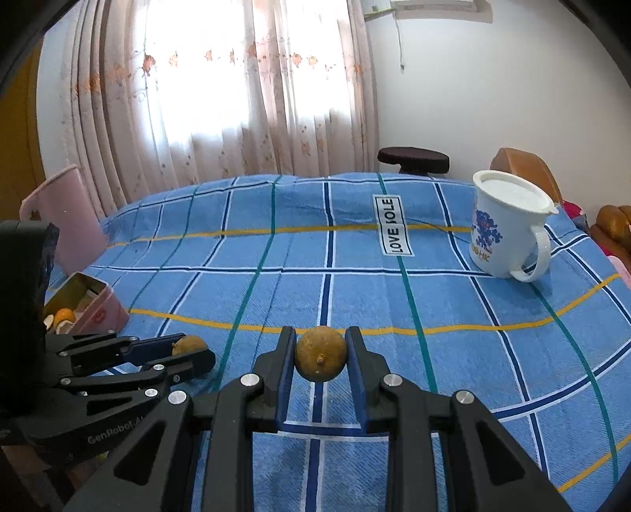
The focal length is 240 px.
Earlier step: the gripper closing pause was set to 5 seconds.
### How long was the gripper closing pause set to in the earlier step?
The gripper closing pause was set to 5 seconds.

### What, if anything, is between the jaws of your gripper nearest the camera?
A small, round, brownish fruit-like object is between the gripper's jaws.

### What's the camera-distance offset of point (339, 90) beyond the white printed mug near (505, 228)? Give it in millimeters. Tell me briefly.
Just about 1365 millimeters.

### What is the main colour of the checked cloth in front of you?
Blue

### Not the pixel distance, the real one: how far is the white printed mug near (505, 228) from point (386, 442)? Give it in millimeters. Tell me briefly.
About 207 millimeters apart.

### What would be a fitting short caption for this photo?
Robot gripper at a cloth-covered table

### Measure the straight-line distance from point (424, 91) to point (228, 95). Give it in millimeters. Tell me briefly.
Close to 1727 millimeters.

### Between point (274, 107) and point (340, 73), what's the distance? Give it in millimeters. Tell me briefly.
814 millimeters

